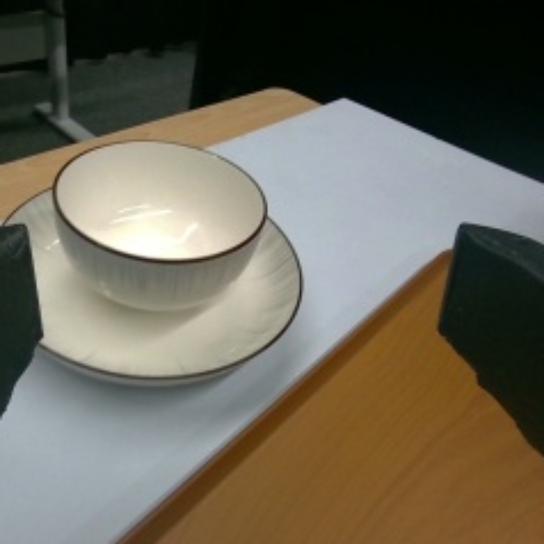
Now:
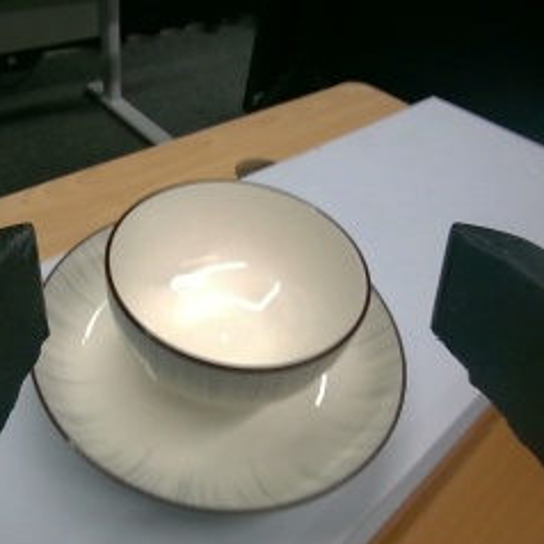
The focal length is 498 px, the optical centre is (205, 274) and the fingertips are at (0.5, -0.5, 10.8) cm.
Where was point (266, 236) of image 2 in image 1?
[188, 184]
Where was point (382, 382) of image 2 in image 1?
[284, 297]
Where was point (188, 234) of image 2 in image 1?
[124, 183]
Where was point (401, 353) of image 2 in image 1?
[298, 274]
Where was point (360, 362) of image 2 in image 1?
[266, 288]
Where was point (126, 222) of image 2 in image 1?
[70, 168]
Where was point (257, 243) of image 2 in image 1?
[180, 192]
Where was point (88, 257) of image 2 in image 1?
[38, 210]
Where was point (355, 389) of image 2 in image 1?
[263, 307]
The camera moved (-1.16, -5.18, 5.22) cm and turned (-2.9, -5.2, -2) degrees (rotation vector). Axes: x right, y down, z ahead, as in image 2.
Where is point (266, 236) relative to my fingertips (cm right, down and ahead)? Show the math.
In image 1: (188, 184)
Lens distortion: small
Without the rotation = (188, 184) rotated by (2.9, 5.2, 2) degrees = (237, 158)
Disparity in y = 158 - 236 = -78 px
Pixels from centre = 158 - 274 = -116 px
Depth = (focal length · move down - pixels from centre · move ahead) / disparity = (498 · (-5.18) - (-116) · 5.22) / (-78) = (-2579.64 - (-605.52)) / (-78) = -1974.12 / (-78) = 25.3 cm
Right of the camera = (x - centre x) · depth / focal length = (266 - 205) · 25.3 / 498 = 3.1 cm
Down from the camera = (y - centre y) · depth / focal length = (236 - 274) · 25.3 / 498 = -1.9 cm
Offset = (right, down, depth) - fingertips = (3.1, -1.9, 25.3) - (0.5, -0.5, 10.8) = (2.6, -1.4, 14.5) cm
Between the fingers? no
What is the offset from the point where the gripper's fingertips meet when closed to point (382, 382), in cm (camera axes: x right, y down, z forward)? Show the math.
In image 1: (284, 297)
Lens distortion: small
Without the rotation = (284, 297) rotated by (2.9, 5.2, 2) degrees = (331, 276)
Disparity in y = 276 - 382 = -106 px
Pixels from centre = 276 - 274 = 2 px
Depth = (focal length · move down - pixels from centre · move ahead) / disparity = (498 · (-5.18) - 2 · 5.22) / (-106) = (-2579.64 - 10.44) / (-106) = -2590.08 / (-106) = 24.4 cm
Right of the camera = (x - centre x) · depth / focal length = (382 - 205) · 24.4 / 498 = 8.7 cm
Down from the camera = (y - centre y) · depth / focal length = (382 - 274) · 24.4 / 498 = 5.3 cm
Offset = (right, down, depth) - fingertips = (8.7, 5.3, 24.4) - (0.5, -0.5, 10.8) = (8.2, 5.8, 13.6) cm
Between the fingers? no
